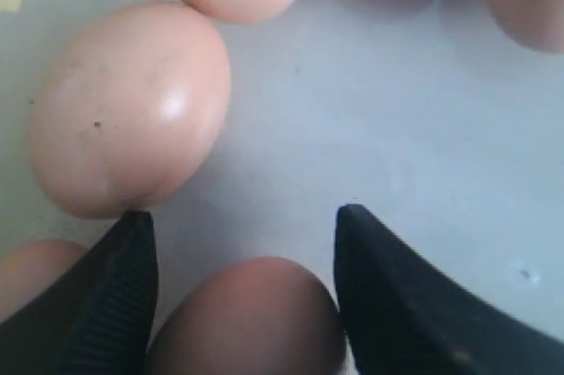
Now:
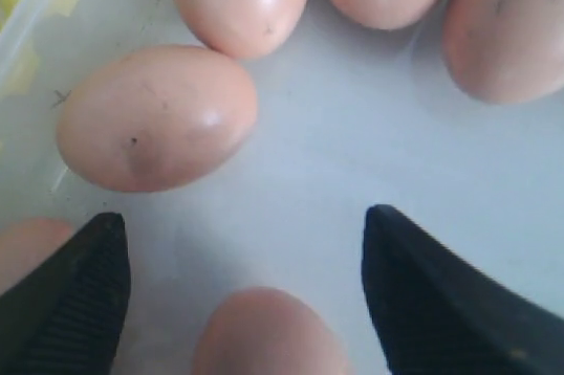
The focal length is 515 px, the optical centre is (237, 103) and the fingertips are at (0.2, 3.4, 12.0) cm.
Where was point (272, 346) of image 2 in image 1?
out of view
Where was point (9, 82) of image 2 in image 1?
out of view
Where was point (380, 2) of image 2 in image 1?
out of view
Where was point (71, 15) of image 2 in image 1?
[20, 9]
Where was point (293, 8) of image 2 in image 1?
out of view
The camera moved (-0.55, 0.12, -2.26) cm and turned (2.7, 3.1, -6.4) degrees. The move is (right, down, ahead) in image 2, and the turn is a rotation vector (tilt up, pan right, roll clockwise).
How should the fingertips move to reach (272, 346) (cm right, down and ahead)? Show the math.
In image 1: out of view, so can't triangulate
Estimated depth ≈ 12.1 cm
Right of the camera = (x − centre x) × depth / focal length = (272 − 237) × 12.1 / 515 = 0.8 cm
Down from the camera = (y − centre y) × depth / focal length = (346 − 103) × 12.1 / 515 = 5.7 cm
Offset = (right, down, depth) − fingertips = (0.8, 5.7, 12.1) − (0.2, 3.4, 12.0) = (0.6, 2.3, 0.1) cm
If I closed now, would that point be between the fingertips? no
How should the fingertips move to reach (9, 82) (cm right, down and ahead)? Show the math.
In image 1: out of view, so can't triangulate
Estimated depth ≈ 14.3 cm
Right of the camera = (x − centre x) × depth / focal length = (9 − 237) × 14.3 / 515 = -6.3 cm
Down from the camera = (y − centre y) × depth / focal length = (82 − 103) × 14.3 / 515 = -0.6 cm
Offset = (right, down, depth) − fingertips = (-6.3, -0.6, 14.3) − (0.2, 3.4, 12.0) = (-6.5, -4.0, 2.3) cm
If I closed now, would that point be between the fingertips? no
